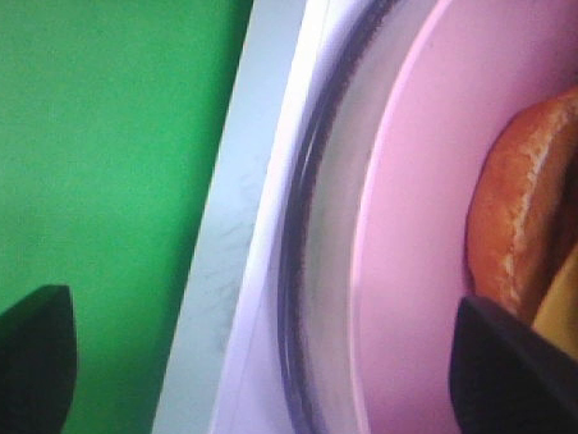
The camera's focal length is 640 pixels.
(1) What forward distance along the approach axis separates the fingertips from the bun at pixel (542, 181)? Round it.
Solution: 9 centimeters
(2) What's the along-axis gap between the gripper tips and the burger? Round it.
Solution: 9 centimeters
